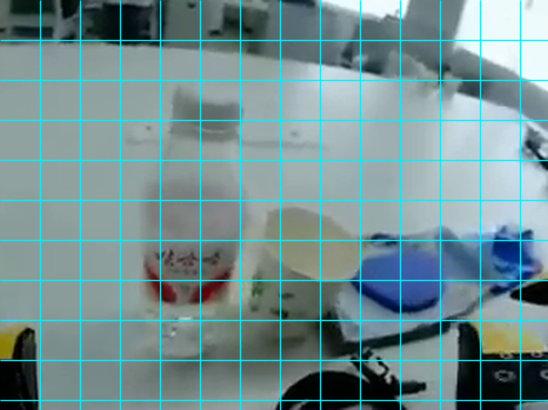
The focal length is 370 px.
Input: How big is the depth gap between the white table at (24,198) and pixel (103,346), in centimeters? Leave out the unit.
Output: 9.4
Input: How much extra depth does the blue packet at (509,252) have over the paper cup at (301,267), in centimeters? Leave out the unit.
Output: 19.5
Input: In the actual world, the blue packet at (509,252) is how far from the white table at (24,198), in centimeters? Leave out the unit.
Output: 57.8
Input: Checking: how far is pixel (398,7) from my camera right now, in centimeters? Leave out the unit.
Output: 296.6
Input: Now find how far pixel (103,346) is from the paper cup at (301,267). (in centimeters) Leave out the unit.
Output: 14.5
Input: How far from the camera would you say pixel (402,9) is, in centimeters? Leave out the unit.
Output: 291.4
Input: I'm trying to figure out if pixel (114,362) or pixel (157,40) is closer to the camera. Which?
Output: pixel (114,362)
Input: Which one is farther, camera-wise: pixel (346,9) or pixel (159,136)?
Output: pixel (346,9)
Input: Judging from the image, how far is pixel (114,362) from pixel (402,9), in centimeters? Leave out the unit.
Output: 353.0
